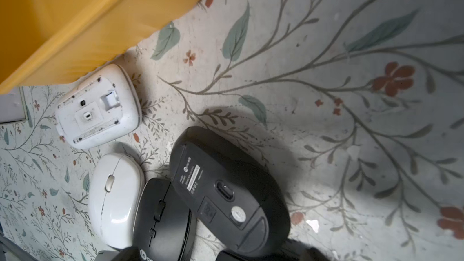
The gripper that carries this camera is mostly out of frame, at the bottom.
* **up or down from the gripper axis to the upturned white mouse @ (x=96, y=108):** Up
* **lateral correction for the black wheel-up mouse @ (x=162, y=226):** Left
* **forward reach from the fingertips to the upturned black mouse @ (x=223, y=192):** 40mm
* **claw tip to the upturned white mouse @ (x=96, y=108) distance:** 161mm
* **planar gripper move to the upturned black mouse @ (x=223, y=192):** 0mm to the right, 5mm up
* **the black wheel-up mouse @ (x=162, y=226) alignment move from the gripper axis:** 52mm to the left, 45mm down
